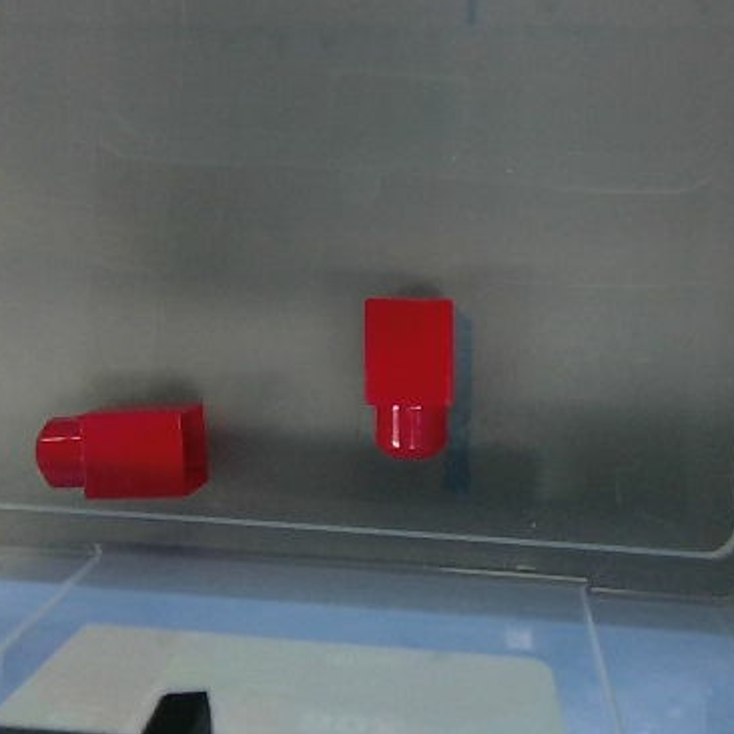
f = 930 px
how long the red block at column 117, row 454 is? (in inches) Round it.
2in
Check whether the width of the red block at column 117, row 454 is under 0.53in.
nope
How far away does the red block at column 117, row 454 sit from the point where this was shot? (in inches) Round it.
12in
